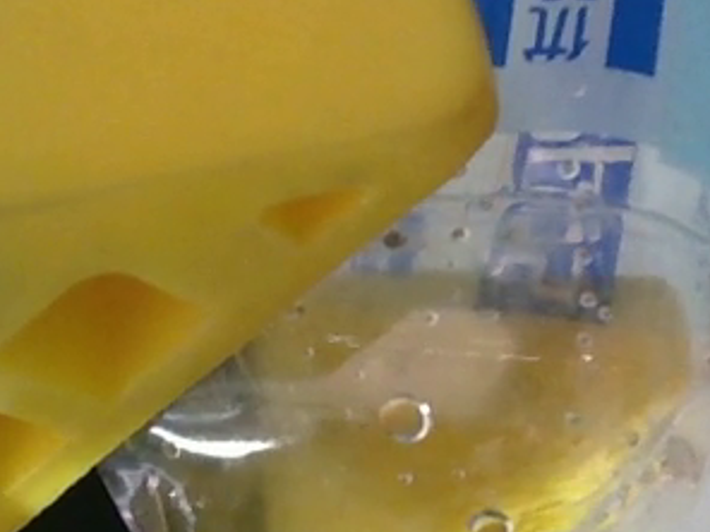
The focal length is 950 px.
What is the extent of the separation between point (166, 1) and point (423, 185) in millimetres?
18

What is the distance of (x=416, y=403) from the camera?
0.070 metres

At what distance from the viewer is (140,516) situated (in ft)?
0.257

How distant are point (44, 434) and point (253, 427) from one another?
17 millimetres

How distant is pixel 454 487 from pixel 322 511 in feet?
0.033

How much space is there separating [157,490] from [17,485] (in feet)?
0.054

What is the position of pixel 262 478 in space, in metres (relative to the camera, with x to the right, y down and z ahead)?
(-0.007, 0.017, 0.072)

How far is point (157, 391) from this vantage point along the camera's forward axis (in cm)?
6.2

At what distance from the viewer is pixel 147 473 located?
7.7 cm

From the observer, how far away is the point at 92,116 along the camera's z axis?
49 millimetres

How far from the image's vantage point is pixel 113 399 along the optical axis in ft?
0.197

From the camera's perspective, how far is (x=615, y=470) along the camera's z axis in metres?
0.073

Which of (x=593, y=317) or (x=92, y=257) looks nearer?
(x=92, y=257)

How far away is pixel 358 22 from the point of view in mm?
58

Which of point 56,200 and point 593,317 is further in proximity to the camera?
point 593,317

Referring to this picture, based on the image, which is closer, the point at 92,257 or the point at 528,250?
the point at 92,257

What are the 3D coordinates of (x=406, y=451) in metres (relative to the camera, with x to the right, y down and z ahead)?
(0.004, 0.014, 0.070)
